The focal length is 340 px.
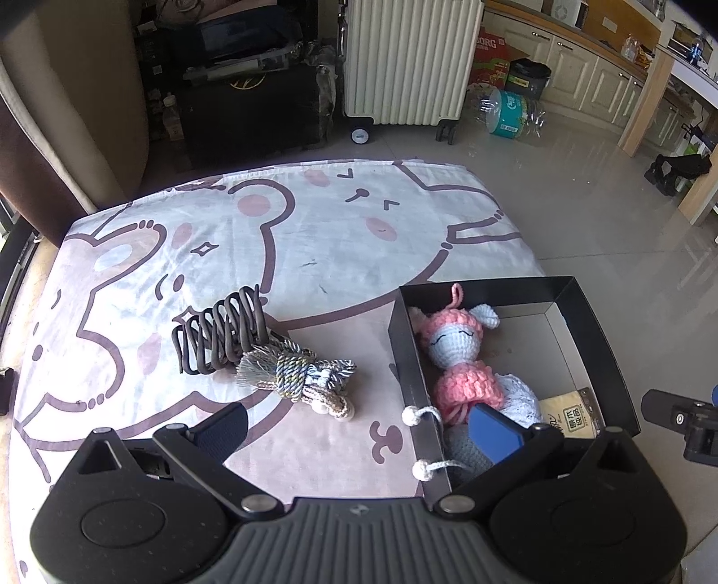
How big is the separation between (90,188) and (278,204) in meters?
0.34

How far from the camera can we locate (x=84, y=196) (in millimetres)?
377

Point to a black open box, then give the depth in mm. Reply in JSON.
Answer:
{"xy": [601, 342], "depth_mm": 259}

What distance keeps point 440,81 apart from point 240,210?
0.70 metres

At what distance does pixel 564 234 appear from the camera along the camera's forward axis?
0.70m

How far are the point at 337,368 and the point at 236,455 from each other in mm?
114

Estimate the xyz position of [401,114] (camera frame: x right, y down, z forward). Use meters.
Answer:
(0.123, -0.594, 0.794)

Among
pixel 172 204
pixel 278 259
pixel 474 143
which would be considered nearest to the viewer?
pixel 278 259

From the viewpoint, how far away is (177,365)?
292mm

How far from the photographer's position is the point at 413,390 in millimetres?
251

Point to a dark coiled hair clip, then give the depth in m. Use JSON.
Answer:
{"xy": [220, 333], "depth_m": 0.267}

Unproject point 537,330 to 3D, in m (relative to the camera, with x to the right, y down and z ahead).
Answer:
(0.200, 0.004, 0.334)

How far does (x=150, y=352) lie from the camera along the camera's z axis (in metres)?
0.30

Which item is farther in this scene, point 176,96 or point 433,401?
point 176,96

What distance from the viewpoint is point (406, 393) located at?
0.28 meters

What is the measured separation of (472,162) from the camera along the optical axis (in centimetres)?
82.9

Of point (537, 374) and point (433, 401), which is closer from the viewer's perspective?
point (433, 401)

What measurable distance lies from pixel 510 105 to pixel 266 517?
1.20 m

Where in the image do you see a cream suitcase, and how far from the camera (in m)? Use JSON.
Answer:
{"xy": [404, 63], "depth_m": 0.654}

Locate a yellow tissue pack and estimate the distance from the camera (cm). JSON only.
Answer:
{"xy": [572, 411], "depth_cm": 25.7}

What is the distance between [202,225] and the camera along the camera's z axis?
39.6 centimetres
